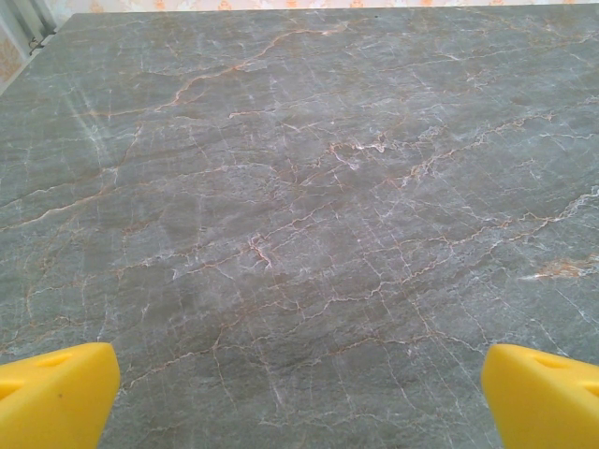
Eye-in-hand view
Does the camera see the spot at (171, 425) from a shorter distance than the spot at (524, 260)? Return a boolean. true
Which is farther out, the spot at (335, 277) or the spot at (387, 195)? the spot at (387, 195)
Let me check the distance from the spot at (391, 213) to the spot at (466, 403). 101 millimetres
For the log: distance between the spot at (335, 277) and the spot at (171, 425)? 97 millimetres
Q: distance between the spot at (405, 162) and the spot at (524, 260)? 89 millimetres
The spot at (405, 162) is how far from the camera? 235 millimetres
